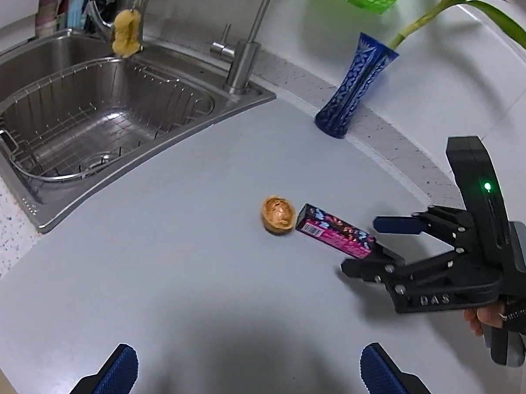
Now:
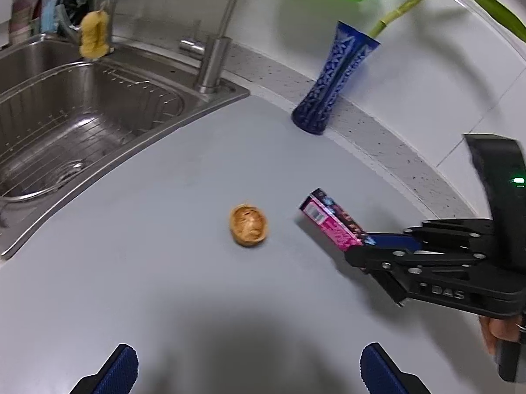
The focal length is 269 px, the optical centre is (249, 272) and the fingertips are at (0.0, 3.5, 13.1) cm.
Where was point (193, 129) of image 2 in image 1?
[222, 128]
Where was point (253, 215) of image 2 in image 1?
[282, 206]
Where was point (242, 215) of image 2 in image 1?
[272, 206]
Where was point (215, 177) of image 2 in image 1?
[246, 172]
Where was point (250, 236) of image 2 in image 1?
[279, 224]
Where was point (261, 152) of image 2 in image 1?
[287, 152]
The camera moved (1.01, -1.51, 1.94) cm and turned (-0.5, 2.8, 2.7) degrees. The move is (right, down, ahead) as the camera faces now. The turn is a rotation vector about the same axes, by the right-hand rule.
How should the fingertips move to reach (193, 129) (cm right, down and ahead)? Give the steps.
Same point in image 1: (222, 128)
Lens distortion: too large to triangulate
Estimated depth ~ 27.8 cm
Right of the camera ~ -6.6 cm
Down from the camera ~ -16.8 cm
Offset = (right, down, depth) - fingertips = (-6.6, -16.8, 27.8) - (0.0, 3.5, 13.1) = (-6.6, -20.3, 14.7) cm
If I closed now, would that point be between the fingertips? no
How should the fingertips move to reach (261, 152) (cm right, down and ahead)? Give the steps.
Same point in image 1: (287, 152)
Lens distortion: small
Corrected for the turn = (287, 152) rotated by (0.5, -2.8, -2.7) degrees = (268, 148)
Disparity in x = 268 - 261 = 7 px, too small to triangulate
Estimated depth ~ 29.4 cm
Right of the camera ~ 1.4 cm
Down from the camera ~ -14.2 cm
Offset = (right, down, depth) - fingertips = (1.4, -14.2, 29.4) - (0.0, 3.5, 13.1) = (1.4, -17.7, 16.3) cm
If I closed now, would that point be between the fingertips? no
